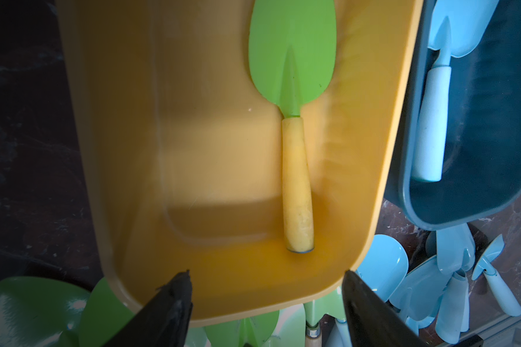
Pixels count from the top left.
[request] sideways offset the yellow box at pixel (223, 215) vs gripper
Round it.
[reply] Left: 4cm.
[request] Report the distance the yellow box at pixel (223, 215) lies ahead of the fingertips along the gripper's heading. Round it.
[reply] About 7cm.
